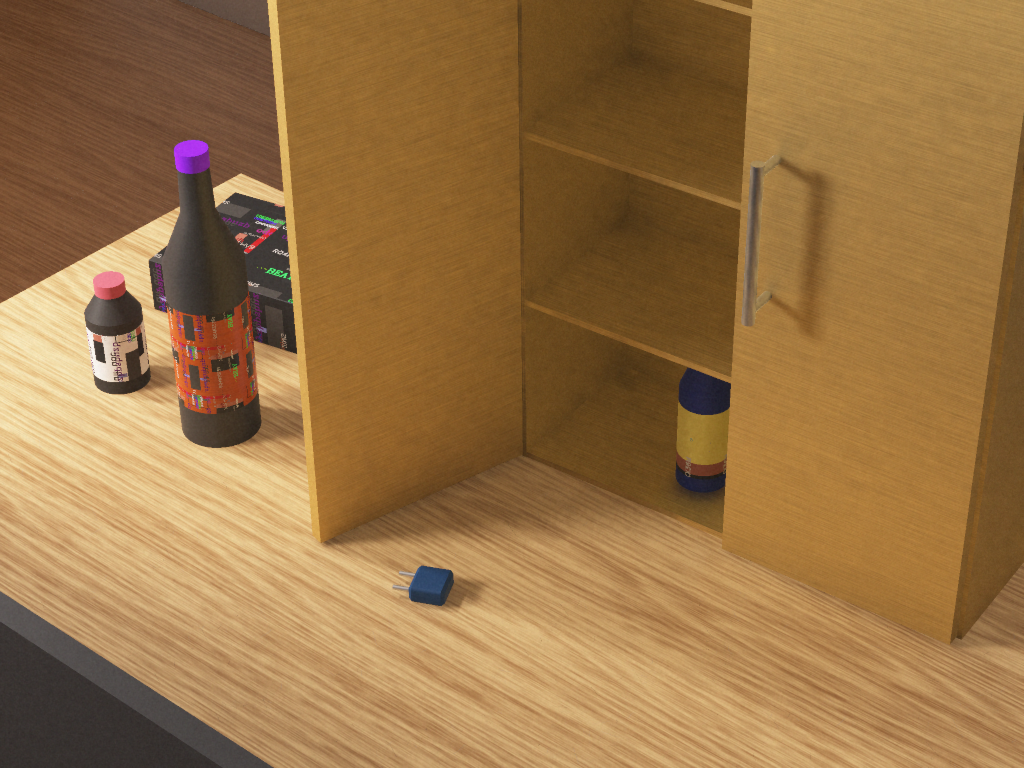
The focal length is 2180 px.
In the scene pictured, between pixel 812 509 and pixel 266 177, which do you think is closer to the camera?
pixel 812 509

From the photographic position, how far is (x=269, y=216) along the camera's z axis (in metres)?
2.284

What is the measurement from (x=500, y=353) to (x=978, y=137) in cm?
54.6

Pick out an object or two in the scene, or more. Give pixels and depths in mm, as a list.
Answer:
- bottle (702, 431): 1942 mm

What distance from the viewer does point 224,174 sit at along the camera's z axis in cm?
378.0

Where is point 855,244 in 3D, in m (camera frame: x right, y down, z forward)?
(0.264, -0.107, 1.670)

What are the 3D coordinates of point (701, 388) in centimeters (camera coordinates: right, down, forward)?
(16.7, 0.4, 192.1)

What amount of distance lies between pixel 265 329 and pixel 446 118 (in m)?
0.474

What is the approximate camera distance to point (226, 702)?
177.4cm

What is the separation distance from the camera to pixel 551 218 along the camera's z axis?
192.7 centimetres

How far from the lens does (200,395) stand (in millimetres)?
2023

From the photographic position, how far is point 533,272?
193.3 centimetres

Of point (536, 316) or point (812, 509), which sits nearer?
point (812, 509)

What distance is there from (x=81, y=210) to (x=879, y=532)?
219.1cm

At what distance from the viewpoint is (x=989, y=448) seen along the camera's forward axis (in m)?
1.710

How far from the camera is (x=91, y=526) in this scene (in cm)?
196.2

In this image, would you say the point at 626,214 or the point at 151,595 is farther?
the point at 626,214

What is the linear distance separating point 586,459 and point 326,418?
0.921 feet
